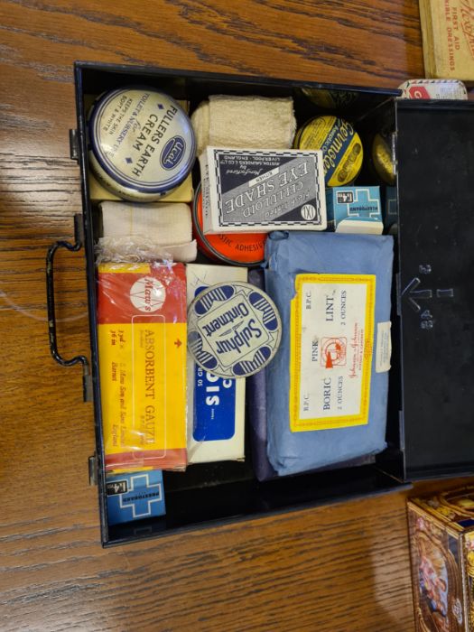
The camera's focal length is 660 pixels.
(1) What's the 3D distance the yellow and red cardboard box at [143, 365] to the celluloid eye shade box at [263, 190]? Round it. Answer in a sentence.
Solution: The vector from the yellow and red cardboard box at [143, 365] to the celluloid eye shade box at [263, 190] has a length of 14cm.
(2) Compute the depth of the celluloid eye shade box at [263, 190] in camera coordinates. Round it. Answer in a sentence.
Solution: The celluloid eye shade box at [263, 190] has a depth from the camera of 43cm.
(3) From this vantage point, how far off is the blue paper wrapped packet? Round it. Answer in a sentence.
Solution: The estimated depth of the blue paper wrapped packet from the camera is 45cm.
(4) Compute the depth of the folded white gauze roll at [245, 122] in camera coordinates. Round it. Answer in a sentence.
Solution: The folded white gauze roll at [245, 122] is at a depth of 44cm.
